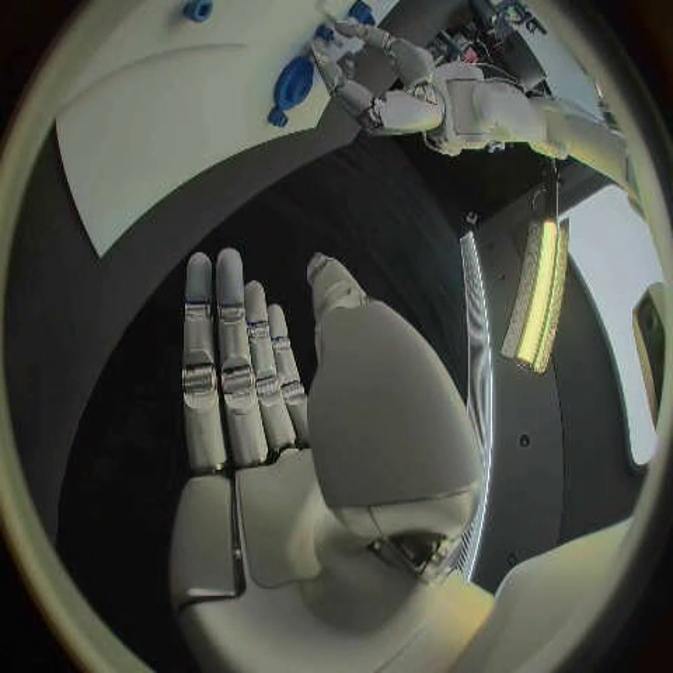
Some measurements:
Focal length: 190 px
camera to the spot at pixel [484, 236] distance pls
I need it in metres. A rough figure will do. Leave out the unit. 2.1
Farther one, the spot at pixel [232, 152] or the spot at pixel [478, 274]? spot at pixel [478, 274]
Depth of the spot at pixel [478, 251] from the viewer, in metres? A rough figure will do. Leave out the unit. 2.1
